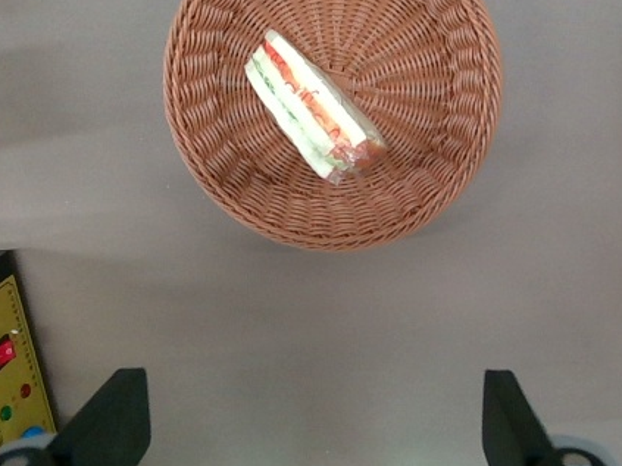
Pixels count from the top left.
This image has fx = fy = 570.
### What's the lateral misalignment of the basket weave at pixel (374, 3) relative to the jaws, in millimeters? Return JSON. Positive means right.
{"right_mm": 25}

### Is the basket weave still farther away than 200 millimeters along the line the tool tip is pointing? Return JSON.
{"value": true}

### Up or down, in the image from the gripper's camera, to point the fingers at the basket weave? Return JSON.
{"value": "up"}

